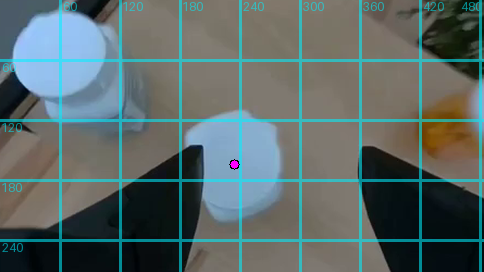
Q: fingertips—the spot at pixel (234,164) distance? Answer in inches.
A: 1.7 in
